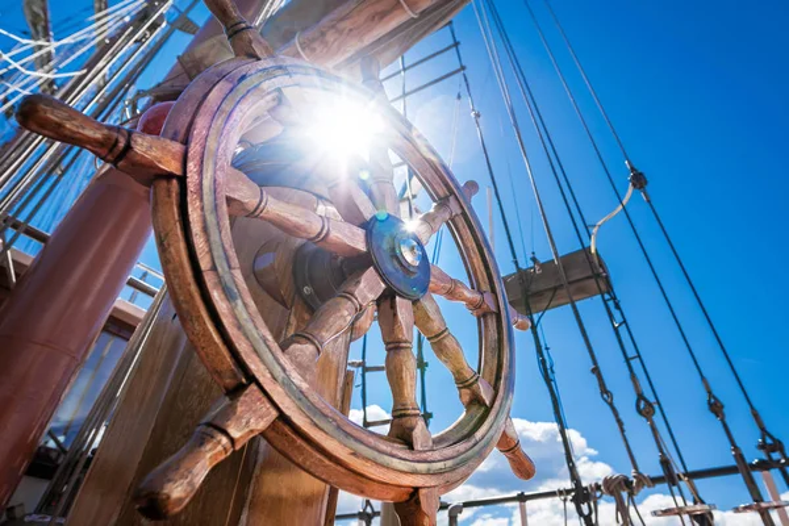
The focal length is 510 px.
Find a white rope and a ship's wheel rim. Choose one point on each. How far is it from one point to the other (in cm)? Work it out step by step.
White rope: at (608, 218), depth: about 264.5 cm
Ship's wheel rim: at (257, 332), depth: about 81.8 cm
Offset in the image plane: about 136.0 cm
Depth offset = 264.5 - 81.8 = 182.7 cm
Distance = sqrt(offset in the image plane^2 + depth offset^2) = sqrt(136.0^2 + 182.7^2) = 227.8 cm
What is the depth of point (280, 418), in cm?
79.3
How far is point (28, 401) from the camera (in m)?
2.460
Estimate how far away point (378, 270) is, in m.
1.096
